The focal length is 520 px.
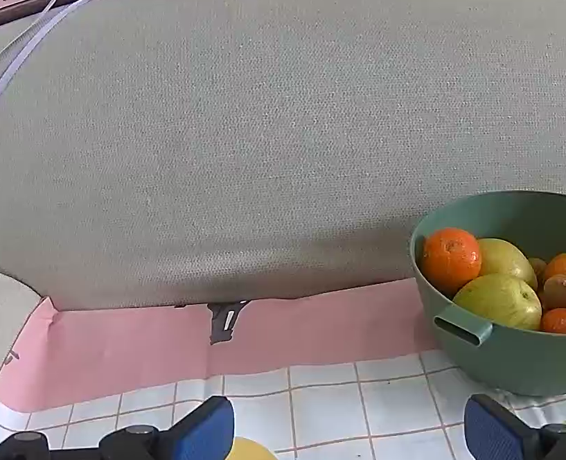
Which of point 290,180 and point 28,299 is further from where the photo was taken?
point 28,299

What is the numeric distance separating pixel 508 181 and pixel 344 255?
0.553 feet

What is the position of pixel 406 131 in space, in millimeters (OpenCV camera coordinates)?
(106, -87, 439)

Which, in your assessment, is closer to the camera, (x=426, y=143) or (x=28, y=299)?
(x=426, y=143)

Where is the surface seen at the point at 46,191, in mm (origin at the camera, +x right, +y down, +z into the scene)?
(-230, -41, 465)

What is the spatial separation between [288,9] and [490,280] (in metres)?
0.291

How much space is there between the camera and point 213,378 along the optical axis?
37.1cm

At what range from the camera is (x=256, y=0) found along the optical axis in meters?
0.440

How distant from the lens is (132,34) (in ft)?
1.460

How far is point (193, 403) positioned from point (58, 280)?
0.761 ft

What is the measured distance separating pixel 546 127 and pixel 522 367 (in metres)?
0.261

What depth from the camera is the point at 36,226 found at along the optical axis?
0.476m

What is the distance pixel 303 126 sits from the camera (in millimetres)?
442

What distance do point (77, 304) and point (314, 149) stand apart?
286 mm

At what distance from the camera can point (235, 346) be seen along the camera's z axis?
397 mm

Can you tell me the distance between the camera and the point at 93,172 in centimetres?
45.8

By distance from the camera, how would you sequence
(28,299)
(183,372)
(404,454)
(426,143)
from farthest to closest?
(28,299)
(426,143)
(183,372)
(404,454)

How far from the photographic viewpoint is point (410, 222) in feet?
1.497

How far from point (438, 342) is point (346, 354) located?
0.071m

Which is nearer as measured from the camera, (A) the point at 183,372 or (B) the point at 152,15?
(A) the point at 183,372

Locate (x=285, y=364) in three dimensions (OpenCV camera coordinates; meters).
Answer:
(0.001, 0.099, 0.374)

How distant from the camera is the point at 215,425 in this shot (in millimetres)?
124

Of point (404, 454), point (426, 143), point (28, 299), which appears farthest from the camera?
point (28, 299)
